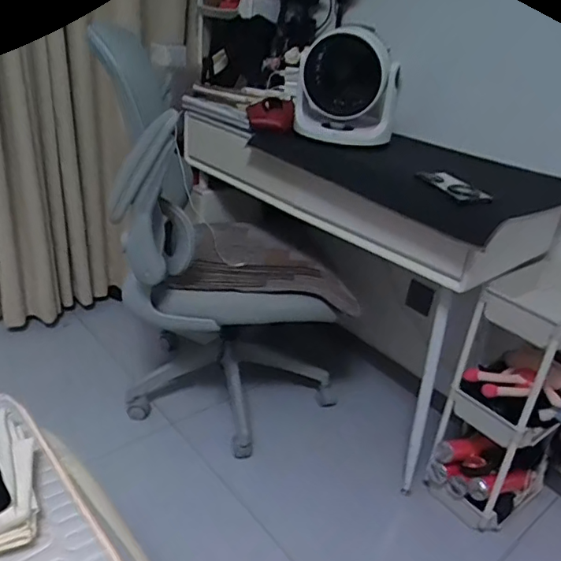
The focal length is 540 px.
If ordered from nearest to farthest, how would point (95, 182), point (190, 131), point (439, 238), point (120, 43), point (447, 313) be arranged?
point (439, 238), point (447, 313), point (120, 43), point (190, 131), point (95, 182)

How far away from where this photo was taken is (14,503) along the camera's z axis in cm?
63.9

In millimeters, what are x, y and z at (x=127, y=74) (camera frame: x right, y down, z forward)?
(-390, -525, 1368)

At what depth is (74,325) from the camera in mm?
1846

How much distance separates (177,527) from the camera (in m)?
1.330

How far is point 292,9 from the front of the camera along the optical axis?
5.209 feet

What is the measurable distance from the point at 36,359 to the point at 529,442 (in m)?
1.503

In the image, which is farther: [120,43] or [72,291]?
[72,291]

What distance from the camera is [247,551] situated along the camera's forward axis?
1272 millimetres

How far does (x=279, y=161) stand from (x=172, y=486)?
2.842ft

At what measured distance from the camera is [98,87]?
1.655 meters

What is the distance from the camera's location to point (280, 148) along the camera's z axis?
1322mm

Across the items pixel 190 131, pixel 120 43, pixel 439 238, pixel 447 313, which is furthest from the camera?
pixel 190 131

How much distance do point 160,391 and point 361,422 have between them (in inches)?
23.49

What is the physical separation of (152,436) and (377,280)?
78.1 cm

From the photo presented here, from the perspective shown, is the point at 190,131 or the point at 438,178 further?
the point at 190,131

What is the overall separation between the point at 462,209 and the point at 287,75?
0.723 m

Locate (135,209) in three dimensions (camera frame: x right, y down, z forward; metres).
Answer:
(-0.292, -0.142, 1.079)

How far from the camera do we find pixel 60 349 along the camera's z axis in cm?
182.7

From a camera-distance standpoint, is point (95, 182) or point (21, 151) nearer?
point (21, 151)

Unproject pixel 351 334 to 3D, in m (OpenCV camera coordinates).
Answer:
(0.240, 0.182, 1.809)

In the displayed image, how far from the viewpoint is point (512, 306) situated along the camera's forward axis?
3.442 ft

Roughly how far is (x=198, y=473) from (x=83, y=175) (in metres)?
0.996
